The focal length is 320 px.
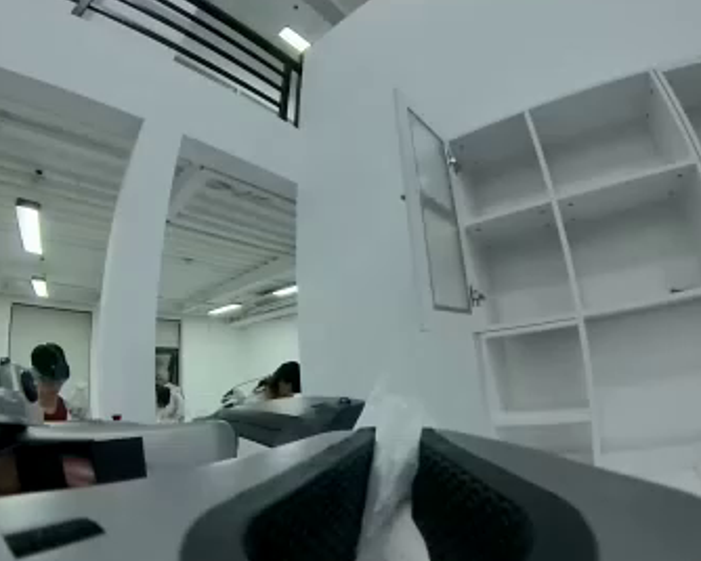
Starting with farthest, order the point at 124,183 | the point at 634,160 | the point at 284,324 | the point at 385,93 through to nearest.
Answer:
the point at 284,324
the point at 385,93
the point at 124,183
the point at 634,160

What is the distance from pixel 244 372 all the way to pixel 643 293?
683.7cm

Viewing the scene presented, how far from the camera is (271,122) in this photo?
2.170 metres

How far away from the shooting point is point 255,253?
162.35 inches

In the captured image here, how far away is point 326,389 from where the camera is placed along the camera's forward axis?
164.9cm

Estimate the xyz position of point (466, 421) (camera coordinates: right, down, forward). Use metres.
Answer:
(0.434, 0.541, 1.095)

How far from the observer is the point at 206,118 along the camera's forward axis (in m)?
1.773

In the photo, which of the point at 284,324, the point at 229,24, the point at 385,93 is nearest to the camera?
the point at 385,93

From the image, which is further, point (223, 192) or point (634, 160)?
point (223, 192)

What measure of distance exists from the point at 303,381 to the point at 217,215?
2037 mm

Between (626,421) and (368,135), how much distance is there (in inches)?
70.44

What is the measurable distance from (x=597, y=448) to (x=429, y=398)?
27.25 inches

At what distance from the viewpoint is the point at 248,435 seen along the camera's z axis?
3.107 feet

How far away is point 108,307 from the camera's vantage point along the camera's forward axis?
120.7 cm

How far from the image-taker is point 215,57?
2.224m

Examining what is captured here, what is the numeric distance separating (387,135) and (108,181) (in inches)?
80.90

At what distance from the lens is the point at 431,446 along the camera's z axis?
0.091 metres

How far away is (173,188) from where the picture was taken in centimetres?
222.6

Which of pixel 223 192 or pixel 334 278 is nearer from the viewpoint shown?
pixel 334 278

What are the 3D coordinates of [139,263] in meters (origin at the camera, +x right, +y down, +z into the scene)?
(-0.964, -0.076, 1.342)

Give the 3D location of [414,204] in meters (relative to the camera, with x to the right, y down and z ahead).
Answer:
(0.148, -0.178, 0.720)

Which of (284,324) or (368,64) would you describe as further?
(284,324)

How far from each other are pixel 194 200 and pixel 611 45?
3101mm
